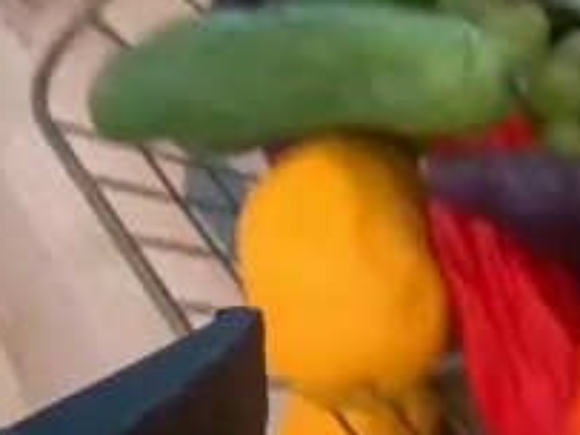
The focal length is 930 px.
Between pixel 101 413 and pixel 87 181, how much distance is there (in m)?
0.222

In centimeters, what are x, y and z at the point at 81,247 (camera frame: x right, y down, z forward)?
(-9.5, 1.4, 47.9)

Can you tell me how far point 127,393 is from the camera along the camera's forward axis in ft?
0.287

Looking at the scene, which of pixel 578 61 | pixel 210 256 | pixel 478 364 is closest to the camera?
pixel 478 364

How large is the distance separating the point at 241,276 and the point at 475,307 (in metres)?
0.061

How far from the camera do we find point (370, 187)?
0.782ft

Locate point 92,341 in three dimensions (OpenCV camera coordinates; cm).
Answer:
(-8.5, 5.6, 45.5)

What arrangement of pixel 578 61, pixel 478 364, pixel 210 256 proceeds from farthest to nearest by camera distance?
pixel 210 256 → pixel 578 61 → pixel 478 364

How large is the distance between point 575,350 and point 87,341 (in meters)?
0.291

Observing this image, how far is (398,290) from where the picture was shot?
0.229 m

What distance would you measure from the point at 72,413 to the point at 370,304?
0.148m

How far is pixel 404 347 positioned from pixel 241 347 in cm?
13.4

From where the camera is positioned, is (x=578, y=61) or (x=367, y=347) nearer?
(x=367, y=347)

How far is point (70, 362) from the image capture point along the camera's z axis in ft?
1.508

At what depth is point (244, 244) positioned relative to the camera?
0.815 ft

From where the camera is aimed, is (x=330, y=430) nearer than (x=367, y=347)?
No

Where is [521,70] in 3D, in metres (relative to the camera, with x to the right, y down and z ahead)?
(0.064, -0.041, 0.253)

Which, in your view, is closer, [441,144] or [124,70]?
[441,144]

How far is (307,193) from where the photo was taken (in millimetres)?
243

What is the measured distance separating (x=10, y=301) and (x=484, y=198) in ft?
1.102

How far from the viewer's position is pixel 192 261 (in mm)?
437

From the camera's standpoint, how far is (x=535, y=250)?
22.2 cm

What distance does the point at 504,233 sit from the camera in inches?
8.69
